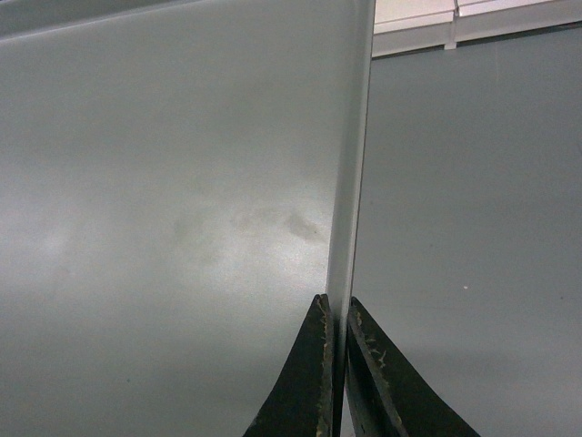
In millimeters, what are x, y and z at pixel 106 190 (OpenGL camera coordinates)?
(-77, 14, -146)

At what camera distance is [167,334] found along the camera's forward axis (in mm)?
116

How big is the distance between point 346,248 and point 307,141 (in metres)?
0.043

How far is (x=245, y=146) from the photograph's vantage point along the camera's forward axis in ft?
0.447

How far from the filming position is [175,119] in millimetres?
151

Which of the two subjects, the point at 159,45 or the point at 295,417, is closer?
the point at 295,417

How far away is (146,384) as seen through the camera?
0.113 metres

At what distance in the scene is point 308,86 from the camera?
0.139 m

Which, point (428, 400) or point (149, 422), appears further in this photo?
point (149, 422)

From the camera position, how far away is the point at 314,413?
6.1cm

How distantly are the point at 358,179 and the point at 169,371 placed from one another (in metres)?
0.085

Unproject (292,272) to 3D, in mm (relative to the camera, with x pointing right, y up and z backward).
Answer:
(-2, -14, -113)

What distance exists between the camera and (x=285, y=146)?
0.132 meters

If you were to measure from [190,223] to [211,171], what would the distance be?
0.021 meters

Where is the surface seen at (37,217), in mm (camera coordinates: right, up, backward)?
(-109, 4, -151)

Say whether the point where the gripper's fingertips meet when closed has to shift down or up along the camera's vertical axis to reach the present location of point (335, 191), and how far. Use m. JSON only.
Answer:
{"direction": "up", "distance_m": 0.034}

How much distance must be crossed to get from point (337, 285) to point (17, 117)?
0.625ft

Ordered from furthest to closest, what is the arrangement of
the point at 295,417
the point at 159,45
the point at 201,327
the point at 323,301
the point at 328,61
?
the point at 159,45 > the point at 328,61 > the point at 201,327 > the point at 323,301 > the point at 295,417

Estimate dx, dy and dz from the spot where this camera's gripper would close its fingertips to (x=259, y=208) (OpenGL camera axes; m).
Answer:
(-0.022, 0.029, -0.023)

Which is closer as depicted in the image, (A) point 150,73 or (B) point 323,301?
(B) point 323,301

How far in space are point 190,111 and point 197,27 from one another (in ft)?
0.163

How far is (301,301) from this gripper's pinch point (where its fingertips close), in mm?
11

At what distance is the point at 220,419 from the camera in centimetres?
10.3

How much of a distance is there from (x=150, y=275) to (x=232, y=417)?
54 millimetres

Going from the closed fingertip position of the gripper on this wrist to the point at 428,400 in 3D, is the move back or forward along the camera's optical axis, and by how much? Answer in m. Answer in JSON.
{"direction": "back", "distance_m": 0.036}

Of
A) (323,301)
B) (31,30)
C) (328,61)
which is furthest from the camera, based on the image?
(31,30)

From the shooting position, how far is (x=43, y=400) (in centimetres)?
12.1
